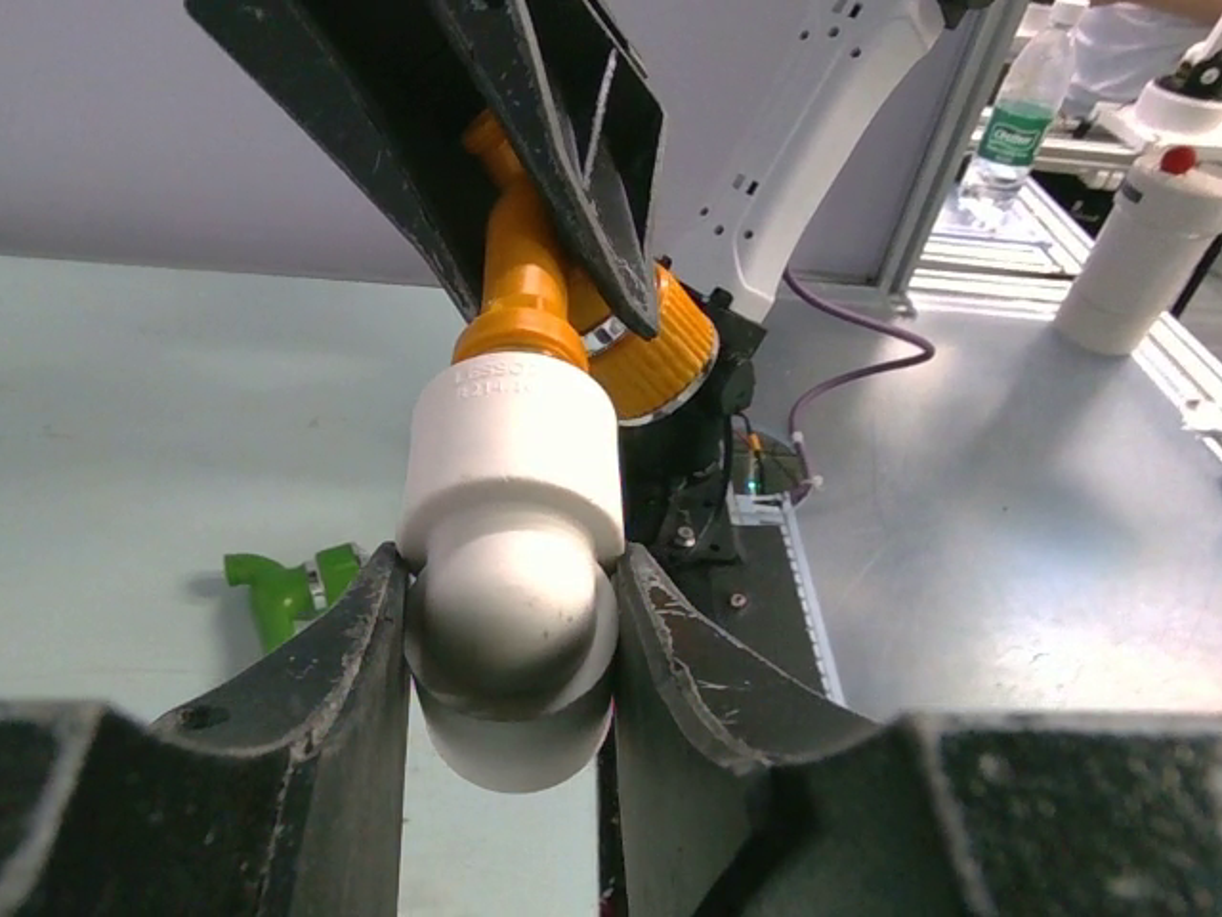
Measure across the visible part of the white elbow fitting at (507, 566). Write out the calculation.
Actual span ≈ 7.0 cm
Edges: (490, 787), (525, 353)
Span in pixels = √((525 - 490)² + (787 - 353)²) = 435 px
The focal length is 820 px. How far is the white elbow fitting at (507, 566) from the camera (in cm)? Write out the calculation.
Distance = focal length · actual span / span in pixels = 820 · 7.0 / 435 = 13.2 cm
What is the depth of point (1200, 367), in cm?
75.8
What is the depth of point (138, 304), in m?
0.721
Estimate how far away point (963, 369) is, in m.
0.734
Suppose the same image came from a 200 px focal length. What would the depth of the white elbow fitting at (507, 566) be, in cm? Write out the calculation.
Distance = focal length · actual span / span in pixels = 200 · 7.0 / 435 = 3.2 cm
